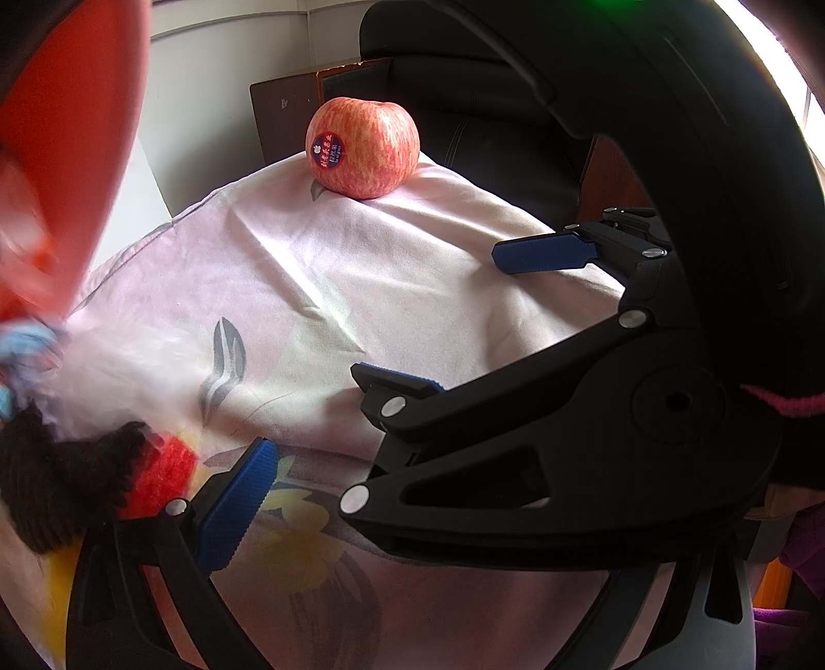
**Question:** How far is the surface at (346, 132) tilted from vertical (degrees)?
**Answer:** 32 degrees

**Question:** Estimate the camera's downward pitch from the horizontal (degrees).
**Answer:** 54 degrees

